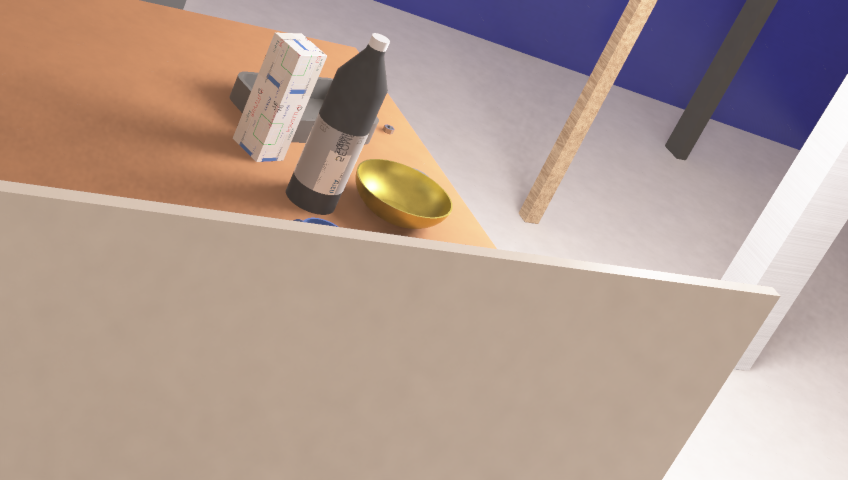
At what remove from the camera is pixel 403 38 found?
5.145 metres

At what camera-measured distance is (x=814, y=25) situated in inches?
223.48

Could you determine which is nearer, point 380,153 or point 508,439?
point 508,439

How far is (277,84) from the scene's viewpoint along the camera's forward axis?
91.43 inches

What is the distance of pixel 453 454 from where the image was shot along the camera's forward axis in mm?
1850

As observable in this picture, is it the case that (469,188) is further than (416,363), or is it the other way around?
(469,188)

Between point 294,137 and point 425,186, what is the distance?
0.817 feet

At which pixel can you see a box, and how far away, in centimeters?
(279, 96), 232.1 centimeters

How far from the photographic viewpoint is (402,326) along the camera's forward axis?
5.479ft

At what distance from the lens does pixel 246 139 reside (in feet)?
7.827

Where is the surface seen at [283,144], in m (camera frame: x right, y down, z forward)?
(-0.240, -0.163, 2.392)

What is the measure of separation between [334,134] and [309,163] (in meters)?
0.071

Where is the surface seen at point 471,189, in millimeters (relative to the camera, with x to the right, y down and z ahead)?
(145, -154, 4284)

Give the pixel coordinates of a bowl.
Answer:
[402,194]

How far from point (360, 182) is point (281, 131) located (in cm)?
16.0

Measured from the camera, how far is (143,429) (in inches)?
63.30

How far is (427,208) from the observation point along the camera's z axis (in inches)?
96.69

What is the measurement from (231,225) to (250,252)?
0.046 meters

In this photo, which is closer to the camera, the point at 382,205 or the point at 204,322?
the point at 204,322
